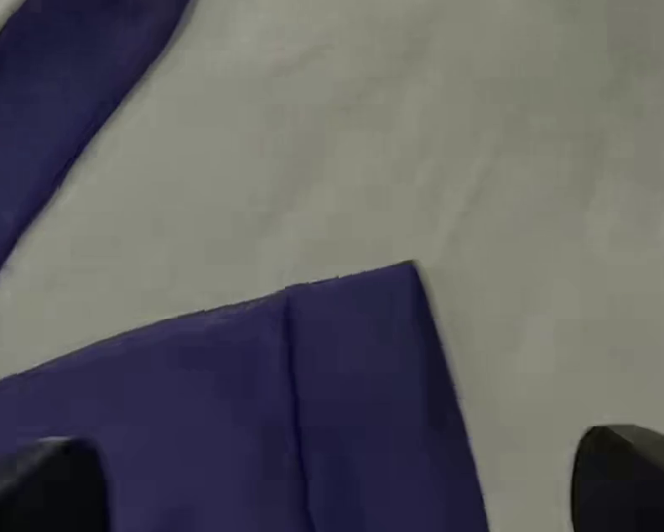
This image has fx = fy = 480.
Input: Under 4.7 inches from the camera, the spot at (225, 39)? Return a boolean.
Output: False
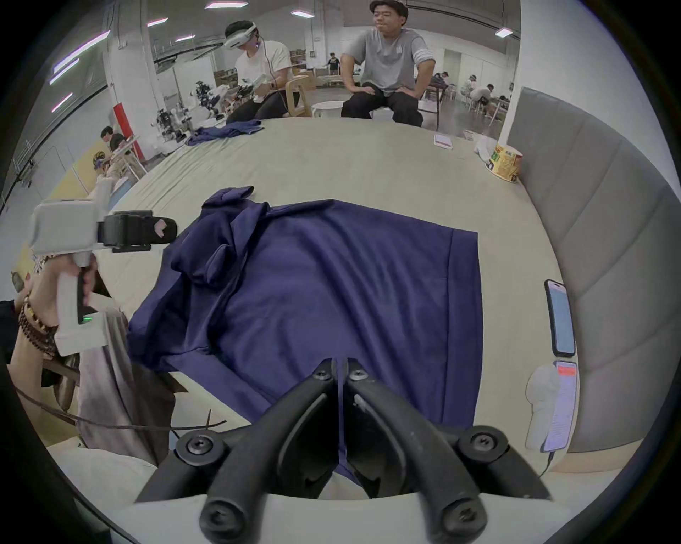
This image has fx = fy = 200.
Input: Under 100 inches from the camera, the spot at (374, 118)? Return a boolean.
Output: True
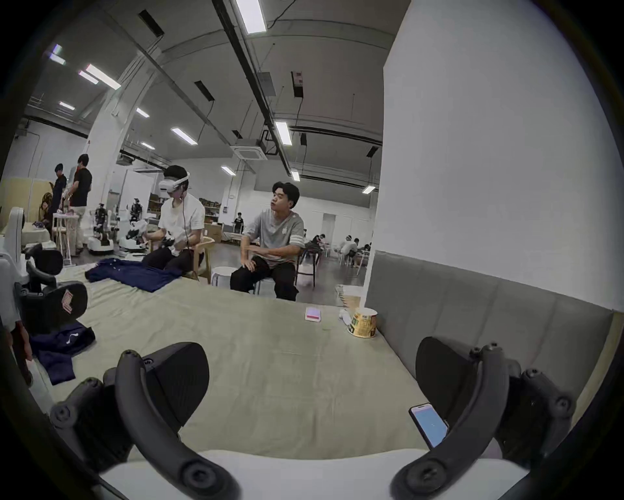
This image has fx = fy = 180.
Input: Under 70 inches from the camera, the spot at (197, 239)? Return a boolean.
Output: True
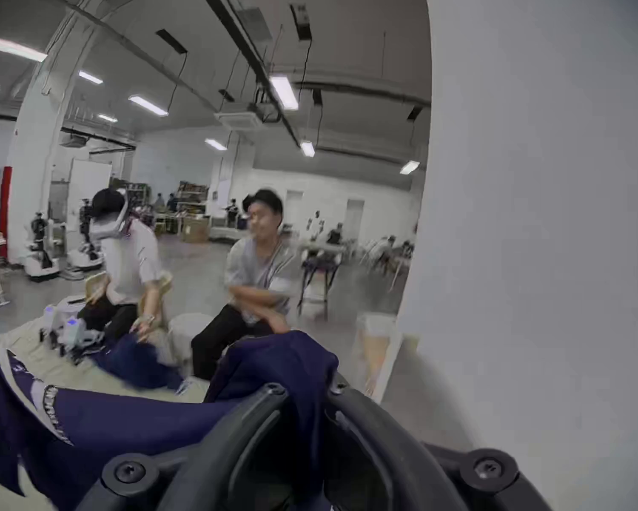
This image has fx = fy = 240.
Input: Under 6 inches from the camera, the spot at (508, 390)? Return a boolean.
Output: False
